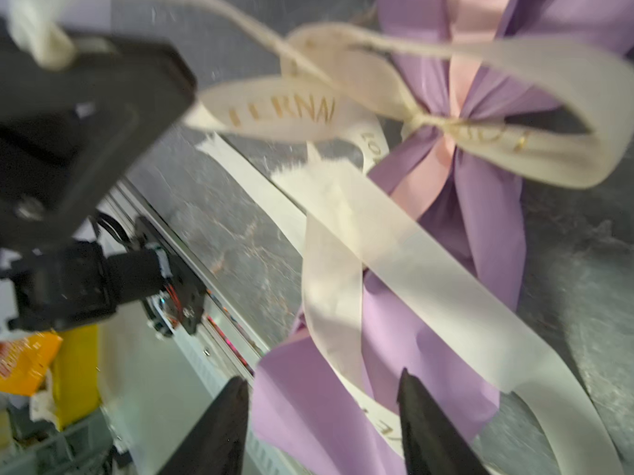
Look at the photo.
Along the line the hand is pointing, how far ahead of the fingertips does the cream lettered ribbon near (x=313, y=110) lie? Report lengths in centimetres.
About 6.8 cm, forward only.

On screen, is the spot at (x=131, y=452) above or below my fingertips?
The spot at (x=131, y=452) appears below the fingertips in the photo.

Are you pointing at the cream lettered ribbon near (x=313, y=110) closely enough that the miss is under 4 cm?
no

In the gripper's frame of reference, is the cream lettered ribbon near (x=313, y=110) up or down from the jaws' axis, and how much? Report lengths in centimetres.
Shift 6.6 cm up.

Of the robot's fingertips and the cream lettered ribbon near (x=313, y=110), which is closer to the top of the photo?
The cream lettered ribbon near (x=313, y=110) is nearer the top of the photo than the robot's fingertips.

